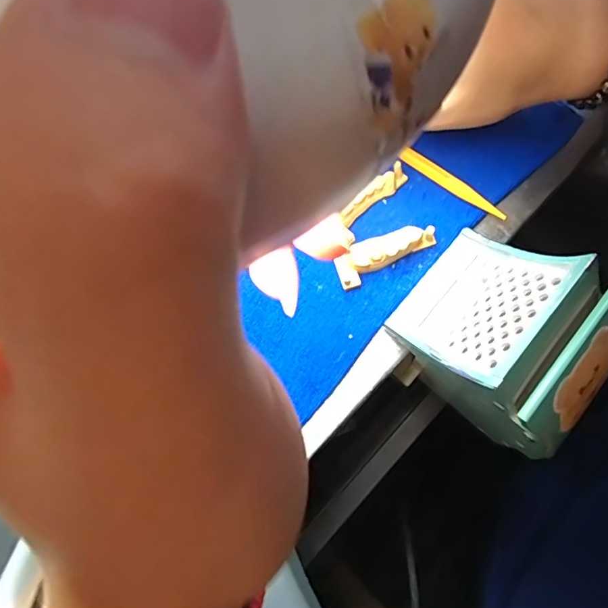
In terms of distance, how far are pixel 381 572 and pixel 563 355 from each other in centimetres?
47.6

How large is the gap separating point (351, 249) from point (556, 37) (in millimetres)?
145

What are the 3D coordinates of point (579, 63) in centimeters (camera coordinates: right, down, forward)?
(13.2, -11.6, 20.9)

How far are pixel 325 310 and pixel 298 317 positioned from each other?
0.016 meters

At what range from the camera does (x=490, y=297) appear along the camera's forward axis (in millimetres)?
238

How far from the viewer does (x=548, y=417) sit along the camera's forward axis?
204 millimetres

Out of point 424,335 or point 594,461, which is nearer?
point 424,335

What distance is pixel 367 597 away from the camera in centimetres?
56.2

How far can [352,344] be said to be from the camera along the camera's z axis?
27.0 cm

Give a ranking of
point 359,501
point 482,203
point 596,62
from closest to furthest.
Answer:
point 596,62, point 482,203, point 359,501

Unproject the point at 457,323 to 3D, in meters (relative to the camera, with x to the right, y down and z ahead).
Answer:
(0.080, 0.009, 0.243)

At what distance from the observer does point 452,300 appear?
0.256 m

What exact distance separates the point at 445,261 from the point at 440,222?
0.026 m

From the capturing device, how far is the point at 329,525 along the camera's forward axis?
0.353 metres

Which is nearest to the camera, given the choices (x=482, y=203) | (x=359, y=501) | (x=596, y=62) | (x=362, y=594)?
(x=596, y=62)

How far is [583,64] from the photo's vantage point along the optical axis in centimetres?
20.8

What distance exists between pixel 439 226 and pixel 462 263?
2.8 centimetres

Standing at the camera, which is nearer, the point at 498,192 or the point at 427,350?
the point at 427,350

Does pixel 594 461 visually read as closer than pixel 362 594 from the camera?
Yes

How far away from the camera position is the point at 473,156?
280 mm

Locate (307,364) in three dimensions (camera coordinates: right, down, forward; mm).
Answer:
(4, 32, 272)

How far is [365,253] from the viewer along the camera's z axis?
266mm
